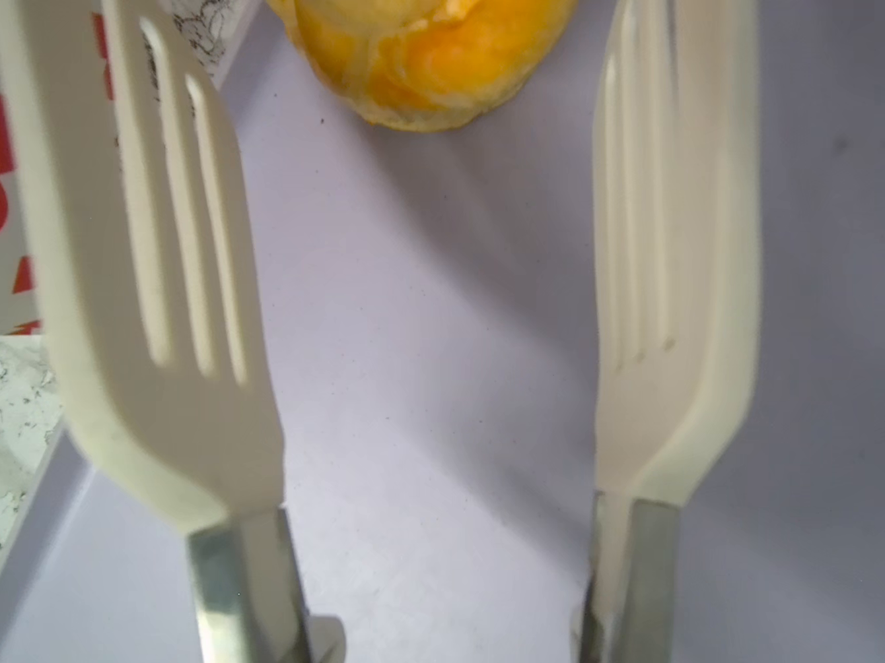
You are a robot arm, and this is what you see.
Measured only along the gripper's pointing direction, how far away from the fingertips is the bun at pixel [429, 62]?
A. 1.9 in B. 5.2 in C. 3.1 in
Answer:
A
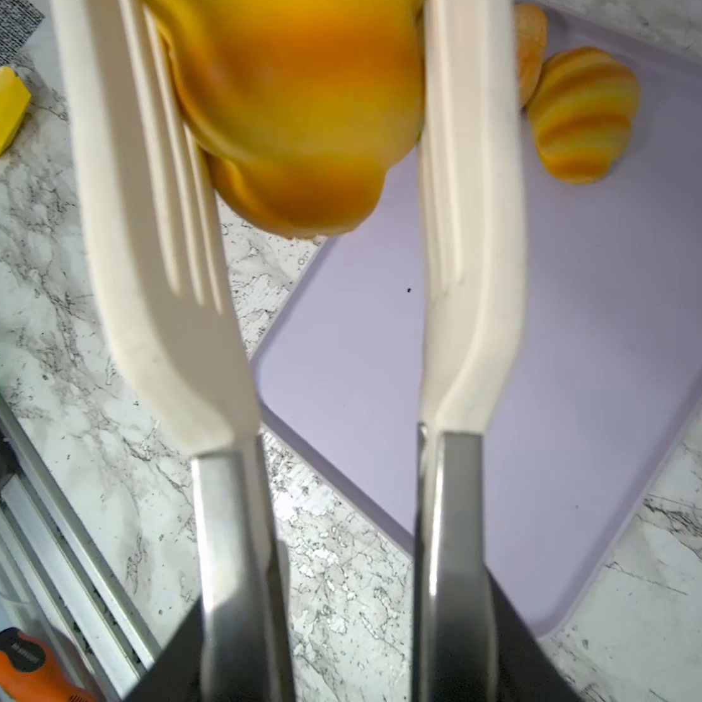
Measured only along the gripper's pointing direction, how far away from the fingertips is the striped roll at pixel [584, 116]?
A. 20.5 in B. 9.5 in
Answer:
B
